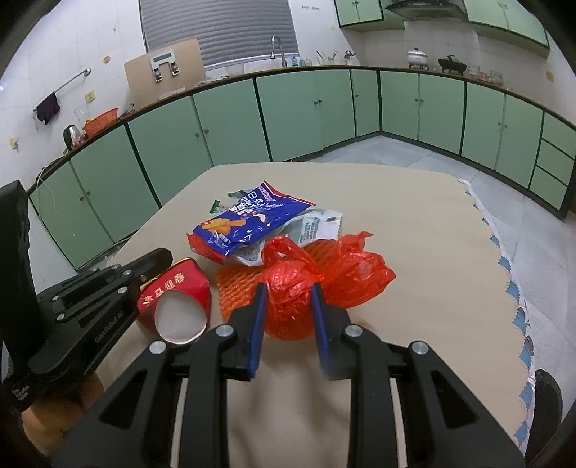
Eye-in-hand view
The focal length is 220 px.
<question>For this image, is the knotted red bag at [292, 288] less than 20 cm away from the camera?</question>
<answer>Yes.</answer>
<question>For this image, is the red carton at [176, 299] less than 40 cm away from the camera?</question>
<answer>Yes.</answer>
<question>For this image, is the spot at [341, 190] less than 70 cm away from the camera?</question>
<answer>Yes.</answer>
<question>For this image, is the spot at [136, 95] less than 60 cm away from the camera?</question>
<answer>No.</answer>
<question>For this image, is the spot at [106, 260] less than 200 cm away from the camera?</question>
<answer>Yes.</answer>
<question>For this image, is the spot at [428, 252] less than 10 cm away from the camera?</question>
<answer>No.</answer>
